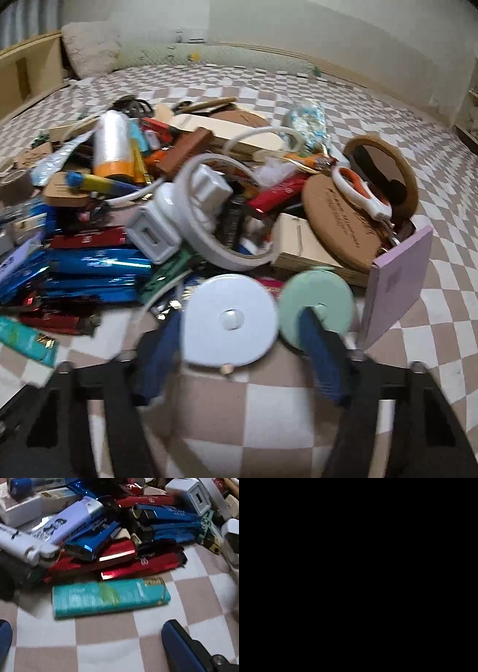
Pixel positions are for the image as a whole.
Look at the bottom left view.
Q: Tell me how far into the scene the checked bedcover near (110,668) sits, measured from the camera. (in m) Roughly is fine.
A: 0.10 m
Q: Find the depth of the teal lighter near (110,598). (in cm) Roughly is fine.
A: 12 cm
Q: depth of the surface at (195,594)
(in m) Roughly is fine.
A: 0.14 m
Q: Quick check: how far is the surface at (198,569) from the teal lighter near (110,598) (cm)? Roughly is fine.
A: 9 cm
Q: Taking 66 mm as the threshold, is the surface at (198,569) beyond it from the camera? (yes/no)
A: yes
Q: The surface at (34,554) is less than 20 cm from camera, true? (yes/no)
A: yes
